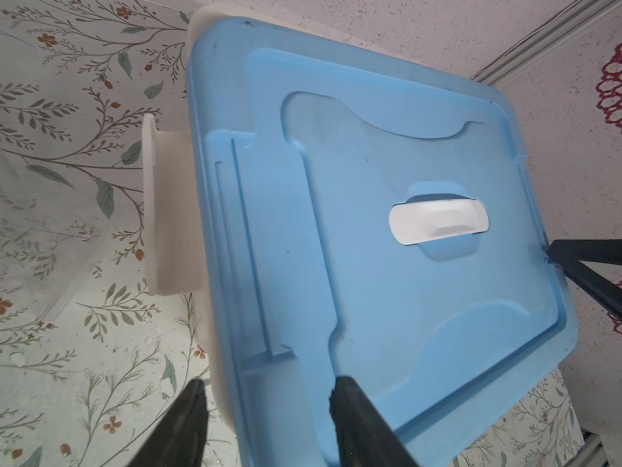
Q1. what's the real distance the surface at (397, 333) to the surface at (259, 349)
Round it.
A1. 0.08 m

Q2. what depth is the surface at (235, 344) at
Round it.
A2. 0.11 m

Q3. Between the surface at (221, 373) and the surface at (139, 333), which is nearer the lens?
A3. the surface at (221, 373)

Q4. At what distance from the camera does the surface at (505, 423) appear? Round it.
A4. 0.50 m

Q5. With the surface at (397, 333) as zero, what's the depth of the surface at (507, 435)? Round it.
A5. 0.33 m

